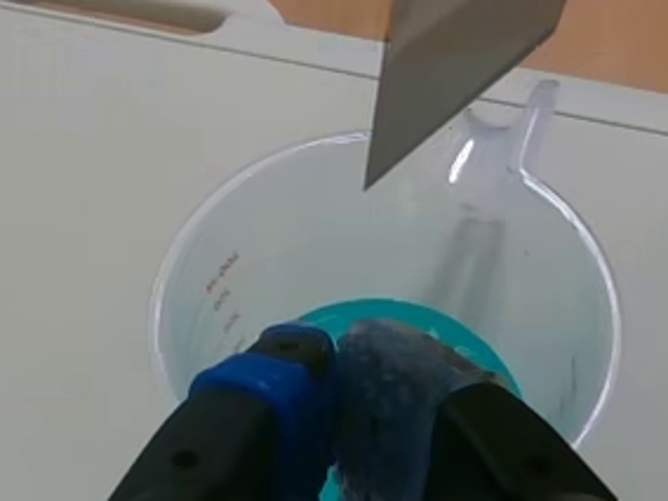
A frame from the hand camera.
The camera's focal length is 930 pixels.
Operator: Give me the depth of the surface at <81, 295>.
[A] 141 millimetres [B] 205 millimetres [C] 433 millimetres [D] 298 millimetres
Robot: [D] 298 millimetres
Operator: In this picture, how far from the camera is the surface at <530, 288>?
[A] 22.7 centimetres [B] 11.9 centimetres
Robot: [A] 22.7 centimetres
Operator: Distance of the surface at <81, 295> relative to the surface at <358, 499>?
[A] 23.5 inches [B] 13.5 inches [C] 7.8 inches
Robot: [C] 7.8 inches
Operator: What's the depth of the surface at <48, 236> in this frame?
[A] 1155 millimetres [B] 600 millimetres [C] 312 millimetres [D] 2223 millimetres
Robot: [C] 312 millimetres
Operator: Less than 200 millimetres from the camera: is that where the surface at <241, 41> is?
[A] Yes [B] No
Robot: [B] No
